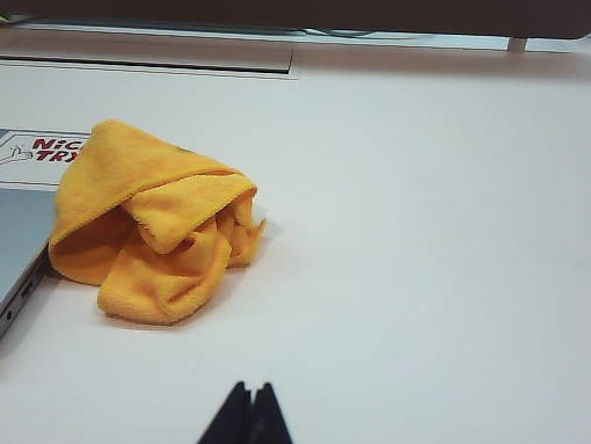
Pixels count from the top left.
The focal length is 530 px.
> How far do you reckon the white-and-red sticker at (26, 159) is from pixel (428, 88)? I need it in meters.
0.428
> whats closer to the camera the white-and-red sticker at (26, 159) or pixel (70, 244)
pixel (70, 244)
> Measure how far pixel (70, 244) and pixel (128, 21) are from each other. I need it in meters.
0.531
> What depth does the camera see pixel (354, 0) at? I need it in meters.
0.704
